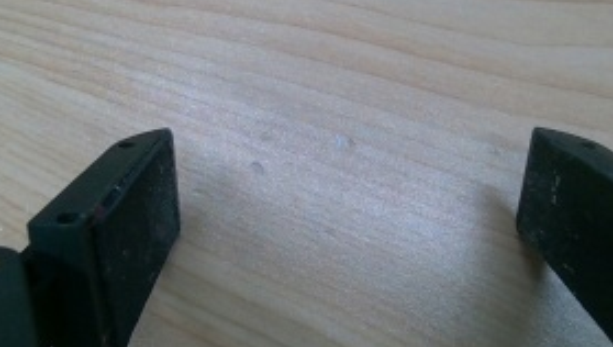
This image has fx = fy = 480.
### What's the depth of the point at (374, 238) in this frame?
4.0 inches

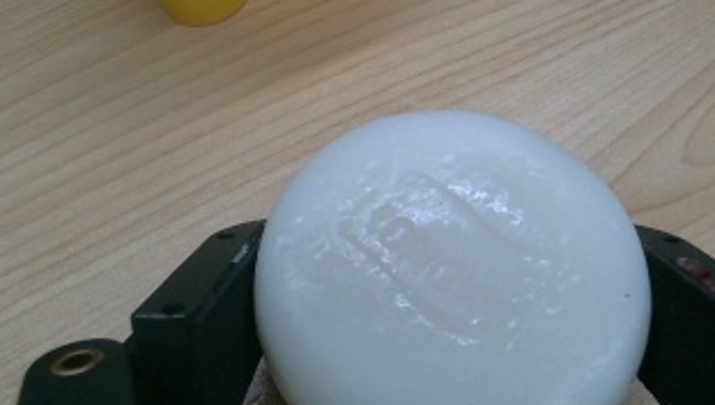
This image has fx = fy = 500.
### What's the depth of the point at (681, 60) in this frame?
5.5 inches

